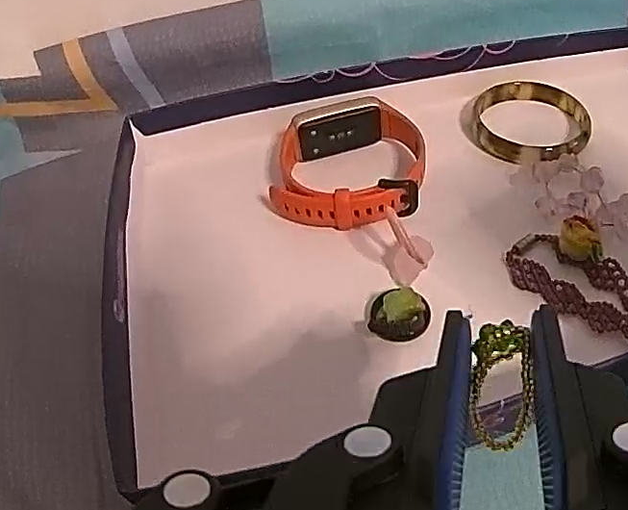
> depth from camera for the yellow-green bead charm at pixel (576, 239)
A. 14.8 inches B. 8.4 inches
B. 8.4 inches
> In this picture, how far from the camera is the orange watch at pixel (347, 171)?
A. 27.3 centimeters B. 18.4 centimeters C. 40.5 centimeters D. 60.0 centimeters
A. 27.3 centimeters
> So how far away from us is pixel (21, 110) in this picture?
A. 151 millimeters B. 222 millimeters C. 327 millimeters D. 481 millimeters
C. 327 millimeters
